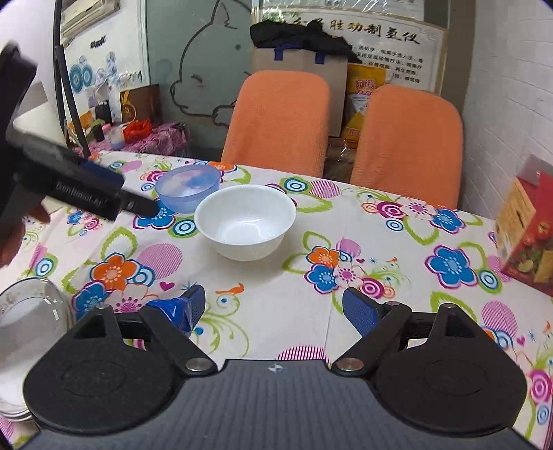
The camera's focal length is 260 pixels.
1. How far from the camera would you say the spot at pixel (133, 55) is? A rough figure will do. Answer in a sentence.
From the lens, the spot at pixel (133, 55) is about 130 cm away.
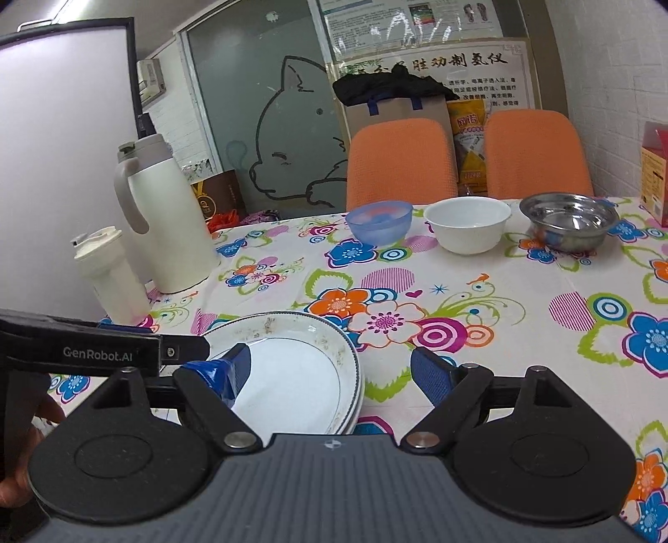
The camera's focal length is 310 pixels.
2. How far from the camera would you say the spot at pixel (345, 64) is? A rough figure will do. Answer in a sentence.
From the lens, the spot at pixel (345, 64) is about 119 cm away.
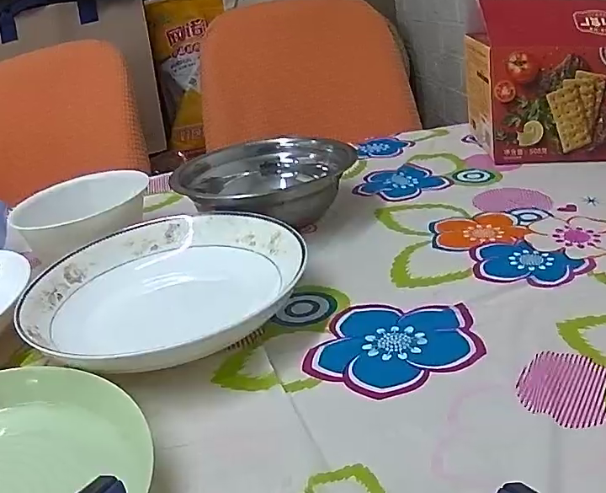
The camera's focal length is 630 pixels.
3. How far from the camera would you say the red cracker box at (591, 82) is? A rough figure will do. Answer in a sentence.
From the lens, the red cracker box at (591, 82) is about 48 cm away.
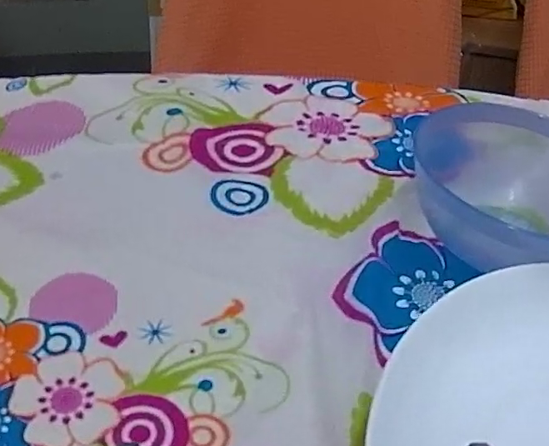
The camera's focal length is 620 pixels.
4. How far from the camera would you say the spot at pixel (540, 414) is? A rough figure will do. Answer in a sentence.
From the lens, the spot at pixel (540, 414) is about 19 cm away.
